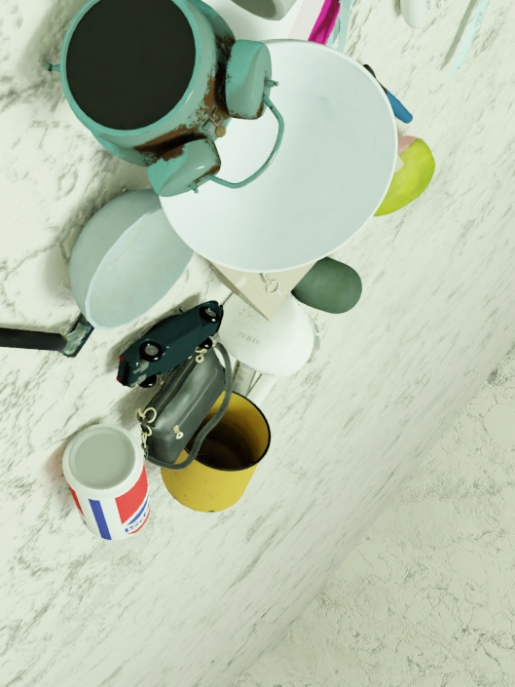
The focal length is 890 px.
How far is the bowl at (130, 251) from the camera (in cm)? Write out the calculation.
Edge pixels: (72, 295), (172, 228)
Physical size ≈ 8.1 cm
Size in the image = √((172 − 72)² + (295 − 228)²) = 120 px
Depth = focal length × physical size ÷ size in the image = 890 × 8.1 ÷ 120 = 60.1 cm
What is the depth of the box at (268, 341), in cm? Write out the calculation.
Edge pixels: (218, 335), (317, 335)
Physical size ≈ 9.7 cm
Size in the image = 317 − 218 = 99 px
Depth = focal length × physical size ÷ size in the image = 890 × 9.7 ÷ 99 = 87.2 cm
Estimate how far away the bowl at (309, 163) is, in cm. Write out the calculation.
Edge pixels: (360, 64), (222, 267)
Physical size ≈ 15.2 cm
Size in the image = √((360 − 222)² + (267 − 64)²) = 245 px
Depth = focal length × physical size ÷ size in the image = 890 × 15.2 ÷ 245 = 55.2 cm
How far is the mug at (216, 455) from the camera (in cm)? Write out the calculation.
Edge pixels: (263, 413), (177, 502)
Physical size ≈ 12.9 cm
Size in the image = √((263 − 177)² + (502 − 413)²) = 124 px
Depth = focal length × physical size ÷ size in the image = 890 × 12.9 ÷ 124 = 92.6 cm
